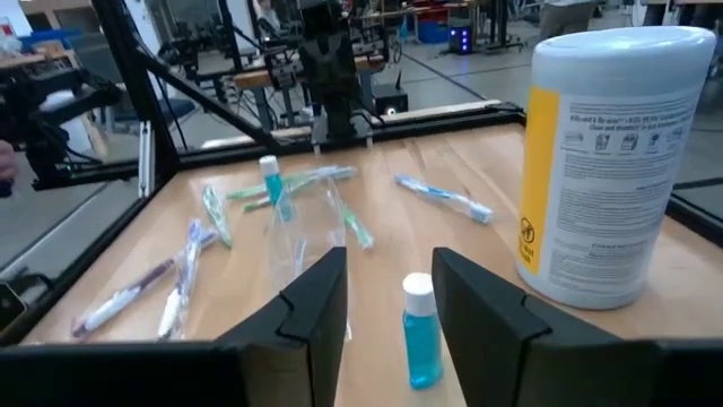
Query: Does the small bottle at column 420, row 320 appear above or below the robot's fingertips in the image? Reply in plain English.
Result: In the image, the small bottle at column 420, row 320 is below the robot's fingertips.
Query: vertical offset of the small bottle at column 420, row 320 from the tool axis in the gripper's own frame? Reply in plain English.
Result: The small bottle at column 420, row 320 is 0.103m down.
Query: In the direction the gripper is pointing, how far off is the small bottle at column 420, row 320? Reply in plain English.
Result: About 0.103m, forward only.
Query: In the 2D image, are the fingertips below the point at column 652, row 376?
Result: No.
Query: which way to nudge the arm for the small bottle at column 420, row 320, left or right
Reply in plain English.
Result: My answer: right.
